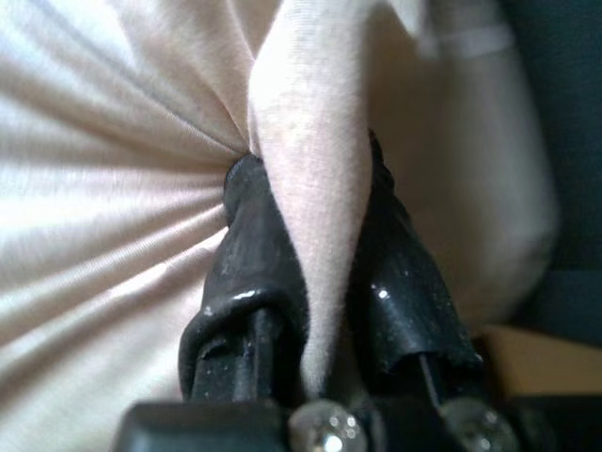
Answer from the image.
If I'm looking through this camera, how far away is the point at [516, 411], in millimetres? 61
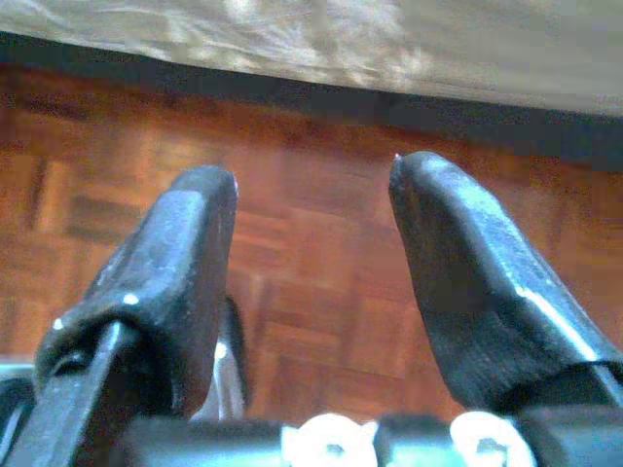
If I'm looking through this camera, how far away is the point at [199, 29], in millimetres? 432
